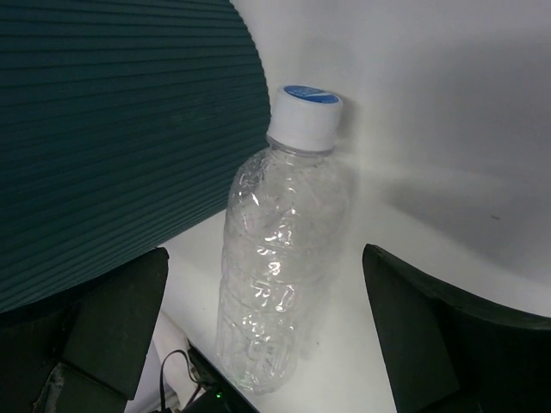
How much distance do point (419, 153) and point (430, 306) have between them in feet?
0.26

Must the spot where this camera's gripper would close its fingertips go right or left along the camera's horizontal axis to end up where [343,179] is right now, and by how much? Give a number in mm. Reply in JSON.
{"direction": "right", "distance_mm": 40}

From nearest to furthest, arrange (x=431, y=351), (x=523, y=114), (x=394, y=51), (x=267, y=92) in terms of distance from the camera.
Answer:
(x=431, y=351) < (x=523, y=114) < (x=394, y=51) < (x=267, y=92)

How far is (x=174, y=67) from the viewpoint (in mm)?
162

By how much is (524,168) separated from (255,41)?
14.8 centimetres

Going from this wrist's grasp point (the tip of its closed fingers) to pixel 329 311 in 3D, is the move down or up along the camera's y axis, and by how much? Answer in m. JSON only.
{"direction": "down", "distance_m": 0.051}

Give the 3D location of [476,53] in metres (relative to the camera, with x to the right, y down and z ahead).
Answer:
(0.069, -0.053, 0.116)

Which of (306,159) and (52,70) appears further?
(306,159)

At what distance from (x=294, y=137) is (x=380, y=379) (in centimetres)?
16.8

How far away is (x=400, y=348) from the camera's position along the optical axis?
0.10 meters

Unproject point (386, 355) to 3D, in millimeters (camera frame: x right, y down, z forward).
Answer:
(39, 52, 120)

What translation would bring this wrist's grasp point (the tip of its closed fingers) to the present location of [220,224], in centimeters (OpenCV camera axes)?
(-4.5, -0.5, 15.5)

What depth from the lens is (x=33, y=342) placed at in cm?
6.8

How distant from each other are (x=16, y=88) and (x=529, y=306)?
0.21 metres

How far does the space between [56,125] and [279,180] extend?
0.09 meters

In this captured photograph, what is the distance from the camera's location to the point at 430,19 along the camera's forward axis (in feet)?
0.40

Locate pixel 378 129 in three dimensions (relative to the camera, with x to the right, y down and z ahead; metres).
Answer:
(0.046, -0.036, 0.155)

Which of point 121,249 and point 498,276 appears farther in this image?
point 121,249

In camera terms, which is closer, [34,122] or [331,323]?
[34,122]

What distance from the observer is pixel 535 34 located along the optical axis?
0.10 meters

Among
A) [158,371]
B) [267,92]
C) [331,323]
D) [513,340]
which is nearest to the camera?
[513,340]

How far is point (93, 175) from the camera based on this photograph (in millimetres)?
142

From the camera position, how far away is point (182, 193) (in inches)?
7.18

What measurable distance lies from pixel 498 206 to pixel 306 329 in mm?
175

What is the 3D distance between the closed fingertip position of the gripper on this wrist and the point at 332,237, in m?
0.05

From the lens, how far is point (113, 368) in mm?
100

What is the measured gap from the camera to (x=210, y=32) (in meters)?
0.18
